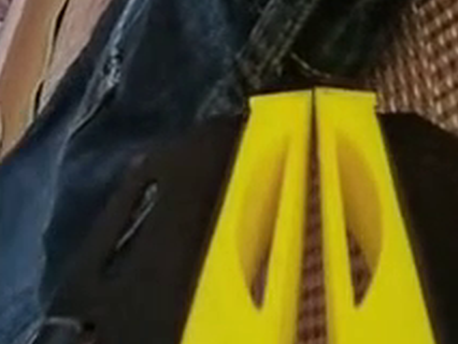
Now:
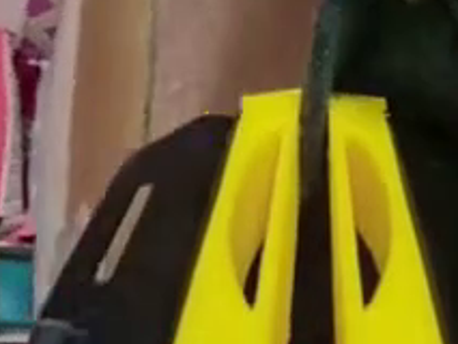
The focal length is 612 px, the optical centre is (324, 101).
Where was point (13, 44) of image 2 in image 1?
out of view
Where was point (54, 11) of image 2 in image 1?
out of view
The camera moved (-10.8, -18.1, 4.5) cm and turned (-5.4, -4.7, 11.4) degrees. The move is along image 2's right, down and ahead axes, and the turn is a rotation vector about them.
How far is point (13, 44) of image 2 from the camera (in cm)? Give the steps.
In image 1: out of view, so can't triangulate
Depth ~ 303.8 cm
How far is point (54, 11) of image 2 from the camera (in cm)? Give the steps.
In image 1: out of view, so can't triangulate
Depth ~ 289.5 cm
